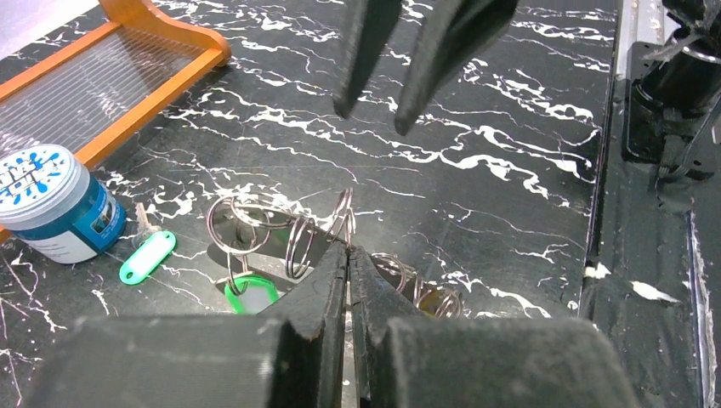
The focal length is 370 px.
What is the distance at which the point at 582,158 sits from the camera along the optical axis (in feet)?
1.094

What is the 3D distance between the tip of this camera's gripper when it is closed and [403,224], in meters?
0.155

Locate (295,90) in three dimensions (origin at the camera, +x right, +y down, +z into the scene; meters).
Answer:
(-0.065, -0.130, 0.408)

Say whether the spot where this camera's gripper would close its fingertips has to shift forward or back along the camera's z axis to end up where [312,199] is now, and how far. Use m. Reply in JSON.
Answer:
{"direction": "forward", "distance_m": 0.168}

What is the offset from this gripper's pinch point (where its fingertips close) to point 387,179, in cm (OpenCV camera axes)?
(3.2, -4.2, 17.7)

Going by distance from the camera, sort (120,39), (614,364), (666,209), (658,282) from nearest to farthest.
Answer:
1. (614,364)
2. (658,282)
3. (666,209)
4. (120,39)

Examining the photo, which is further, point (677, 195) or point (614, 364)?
point (677, 195)

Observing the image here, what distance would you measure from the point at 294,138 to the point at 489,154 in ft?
0.612

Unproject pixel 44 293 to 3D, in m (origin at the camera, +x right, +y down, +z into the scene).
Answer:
(-0.233, 0.065, 0.274)

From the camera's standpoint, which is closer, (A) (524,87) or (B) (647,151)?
(B) (647,151)

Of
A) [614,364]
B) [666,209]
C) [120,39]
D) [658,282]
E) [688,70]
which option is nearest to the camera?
[614,364]

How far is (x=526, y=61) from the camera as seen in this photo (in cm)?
42.3

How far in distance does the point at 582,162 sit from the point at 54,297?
44.9cm

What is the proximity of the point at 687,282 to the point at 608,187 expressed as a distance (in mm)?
92

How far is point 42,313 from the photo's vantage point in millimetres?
265

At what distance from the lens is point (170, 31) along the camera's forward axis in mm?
433

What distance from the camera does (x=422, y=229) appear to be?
29.5cm

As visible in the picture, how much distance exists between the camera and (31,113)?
376 millimetres

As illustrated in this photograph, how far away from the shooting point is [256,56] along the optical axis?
1.478ft

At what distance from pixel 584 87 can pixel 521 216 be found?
200 millimetres

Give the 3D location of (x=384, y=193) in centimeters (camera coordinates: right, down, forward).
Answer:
(2.7, -1.2, 31.8)

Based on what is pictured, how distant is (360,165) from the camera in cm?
33.8

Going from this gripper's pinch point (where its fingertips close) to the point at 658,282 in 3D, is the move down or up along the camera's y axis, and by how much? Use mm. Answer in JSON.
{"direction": "down", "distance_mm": 37}

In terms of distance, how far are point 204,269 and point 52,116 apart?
0.849 feet

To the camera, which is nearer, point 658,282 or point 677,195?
point 658,282

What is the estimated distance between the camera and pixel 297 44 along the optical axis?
463mm

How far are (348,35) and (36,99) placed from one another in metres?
0.424
